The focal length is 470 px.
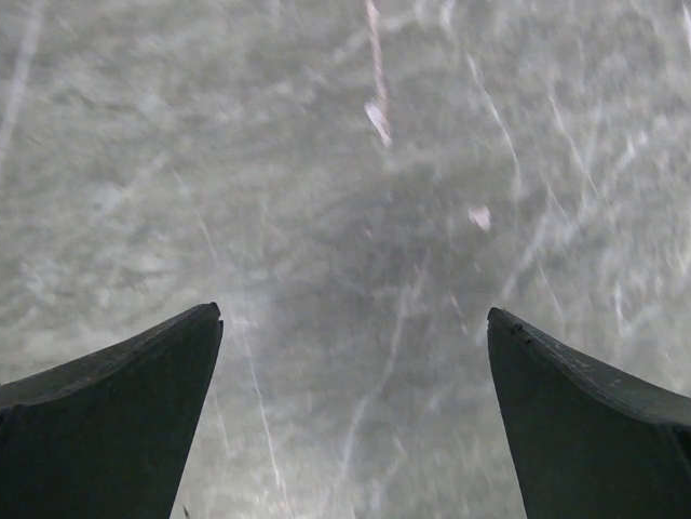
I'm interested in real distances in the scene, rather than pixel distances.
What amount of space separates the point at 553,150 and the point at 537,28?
0.070 meters

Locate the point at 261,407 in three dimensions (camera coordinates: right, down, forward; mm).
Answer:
(-45, 79, 252)

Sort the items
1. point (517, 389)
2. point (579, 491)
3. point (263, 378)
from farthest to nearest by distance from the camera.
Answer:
1. point (263, 378)
2. point (517, 389)
3. point (579, 491)

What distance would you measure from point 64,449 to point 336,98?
0.219 m

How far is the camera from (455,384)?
25.3 cm

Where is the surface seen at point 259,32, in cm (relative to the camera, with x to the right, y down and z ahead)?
(-4.6, -12.3, 25.7)

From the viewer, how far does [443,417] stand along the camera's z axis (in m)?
0.252

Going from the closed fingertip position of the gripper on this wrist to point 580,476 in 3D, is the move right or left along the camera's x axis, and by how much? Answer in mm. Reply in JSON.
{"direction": "right", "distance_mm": 40}

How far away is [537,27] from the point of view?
25.7 cm

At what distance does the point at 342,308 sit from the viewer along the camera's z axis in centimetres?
25.4

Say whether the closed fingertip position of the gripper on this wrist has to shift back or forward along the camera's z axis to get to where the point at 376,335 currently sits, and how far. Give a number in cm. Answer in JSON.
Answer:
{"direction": "forward", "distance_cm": 10.4}

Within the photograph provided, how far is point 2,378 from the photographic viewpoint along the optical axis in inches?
9.95

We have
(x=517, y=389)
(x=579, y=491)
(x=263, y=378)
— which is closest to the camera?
(x=579, y=491)

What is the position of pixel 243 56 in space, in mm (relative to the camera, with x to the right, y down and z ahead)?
(-55, -110, 257)

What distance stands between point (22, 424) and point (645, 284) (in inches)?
11.24

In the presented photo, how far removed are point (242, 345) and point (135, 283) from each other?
6.6 cm

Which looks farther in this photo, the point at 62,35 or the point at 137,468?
the point at 62,35

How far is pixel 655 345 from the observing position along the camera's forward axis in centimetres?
25.3

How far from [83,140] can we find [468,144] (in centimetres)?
20.8

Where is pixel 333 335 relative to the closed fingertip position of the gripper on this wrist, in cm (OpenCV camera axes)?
(-0.9, 2.3, 10.4)

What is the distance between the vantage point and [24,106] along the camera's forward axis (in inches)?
10.07

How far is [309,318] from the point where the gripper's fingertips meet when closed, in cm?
10.7

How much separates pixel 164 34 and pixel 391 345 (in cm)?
20.9

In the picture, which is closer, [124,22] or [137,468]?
[137,468]

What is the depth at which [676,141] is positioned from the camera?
0.256 m

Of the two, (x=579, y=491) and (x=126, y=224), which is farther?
(x=126, y=224)

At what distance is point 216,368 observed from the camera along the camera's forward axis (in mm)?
253
